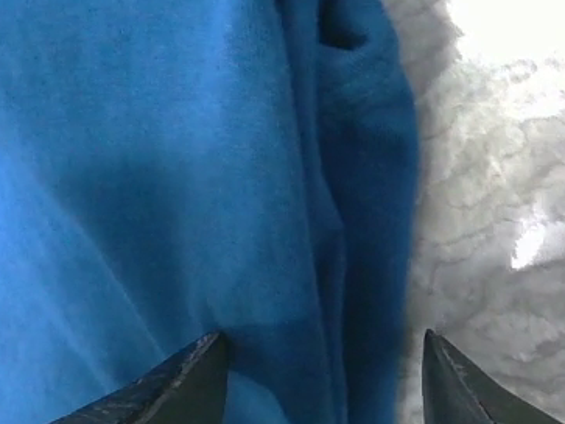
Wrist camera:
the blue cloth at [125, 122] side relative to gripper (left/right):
left
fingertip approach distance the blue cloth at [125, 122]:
1.4 inches
